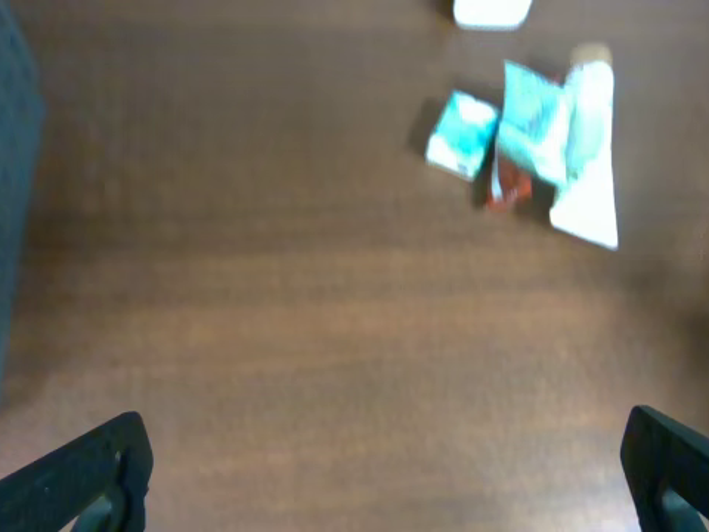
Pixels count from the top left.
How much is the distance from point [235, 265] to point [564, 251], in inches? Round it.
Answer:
around 12 in
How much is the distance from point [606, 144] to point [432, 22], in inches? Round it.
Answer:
around 10 in
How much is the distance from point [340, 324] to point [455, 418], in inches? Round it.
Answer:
around 5 in
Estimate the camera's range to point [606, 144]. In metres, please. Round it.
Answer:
around 0.43 m
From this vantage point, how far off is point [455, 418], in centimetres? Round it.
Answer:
around 37 cm
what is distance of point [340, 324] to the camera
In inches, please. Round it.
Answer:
around 16 in
